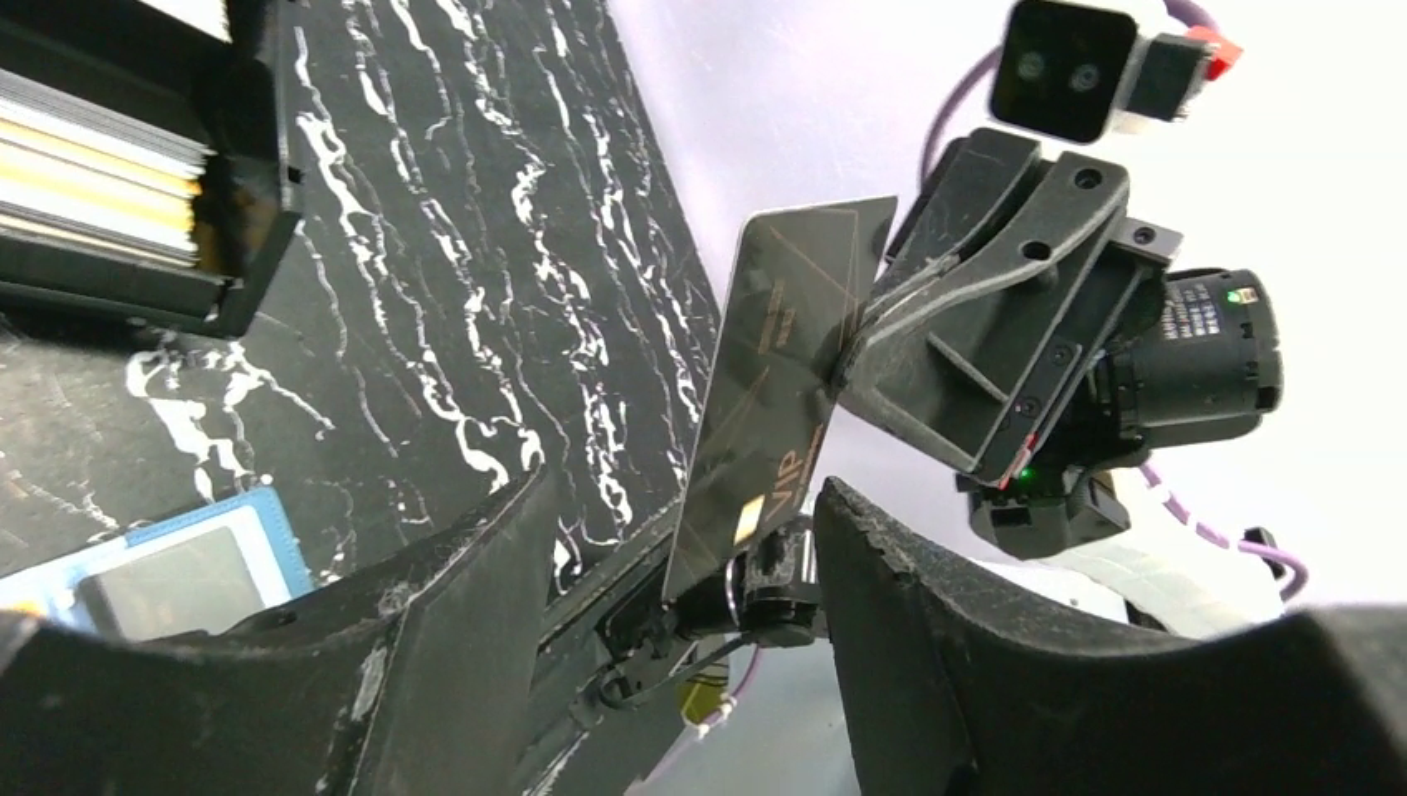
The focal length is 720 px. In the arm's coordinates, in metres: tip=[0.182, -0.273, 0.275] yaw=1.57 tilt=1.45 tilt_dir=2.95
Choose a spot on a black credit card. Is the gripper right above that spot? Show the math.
Black credit card: at (813, 247)
Where the gripper would land: (679, 490)
Offset right in the image ≈ -0.014 m (measured parallel to the ground, though from here the point appears right of the landing spot)
Offset up in the image ≈ 0.036 m
Image right, in the arm's axes = (cos(yaw), sin(yaw)) = (cos(1.57), sin(1.57)) = (0.001, 1.000)
Image up, in the arm's axes = (-sin(yaw), cos(yaw)) = (-1.000, 0.001)
Move = offset right × image right + offset up × image up = -0.014 × (0.001, 1.000) + 0.036 × (-1.000, 0.001) = (-0.036, -0.014) m
New position = tip + move = (0.182, -0.273) + (-0.036, -0.014) = (0.146, -0.287) m
Length of the move = √((-0.036)² + (-0.014)²) = 0.039 m
Lined up (within 0.02 m)? 0.039 ≥ 0.02, so no
